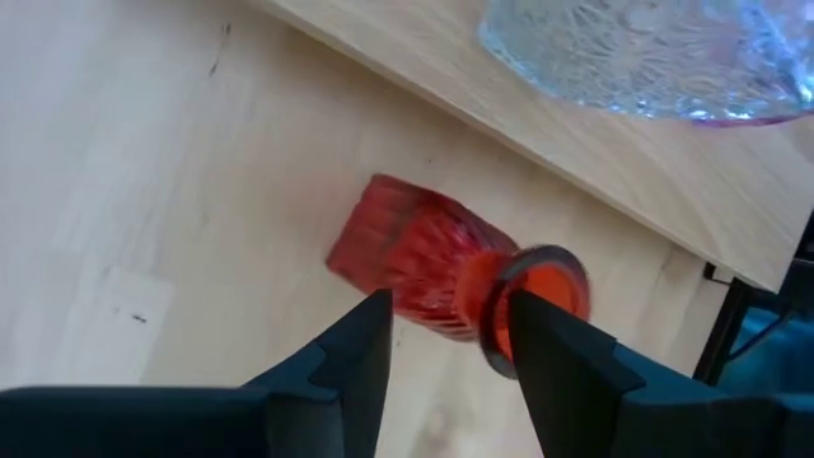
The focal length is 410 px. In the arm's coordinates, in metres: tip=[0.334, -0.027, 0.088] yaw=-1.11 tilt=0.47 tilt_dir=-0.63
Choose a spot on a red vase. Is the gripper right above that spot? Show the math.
Red vase: at (416, 247)
Going straight down, the gripper lands at: (429, 294)
Gap right in the image ≈ 0.003 m
Gap up in the image ≈ 0.011 m
Image right, in the arm's axes = (cos(yaw), sin(yaw)) = (cos(-1.11), sin(-1.11)) = (0.445, -0.896)
Image up, in the arm's axes = (-sin(yaw), cos(yaw)) = (0.896, 0.445)
Move = gap right · image right + gap up · image up = 0.003 · (0.445, -0.896) + 0.011 · (0.896, 0.445) = (0.011, 0.002) m
New position = tip + move = (0.334, -0.027) + (0.011, 0.002) = (0.345, -0.025) m
Distance to move = √(0.011² + 0.002²) = 0.011 m
Lined up (within 0.02 m)? 0.011 < 0.02, so yes
